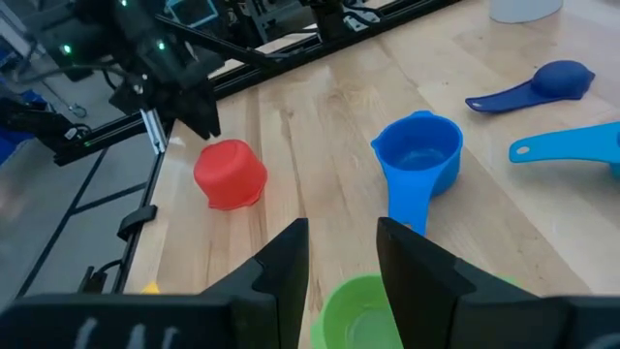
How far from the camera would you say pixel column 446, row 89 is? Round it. Approximately 16 inches.
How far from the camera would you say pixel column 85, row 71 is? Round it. Approximately 15 inches.
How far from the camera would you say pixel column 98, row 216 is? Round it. Approximately 79 inches.
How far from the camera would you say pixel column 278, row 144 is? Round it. Approximately 18 inches.
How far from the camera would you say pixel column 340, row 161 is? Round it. Approximately 15 inches.
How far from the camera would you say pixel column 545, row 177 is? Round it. Approximately 11 inches.
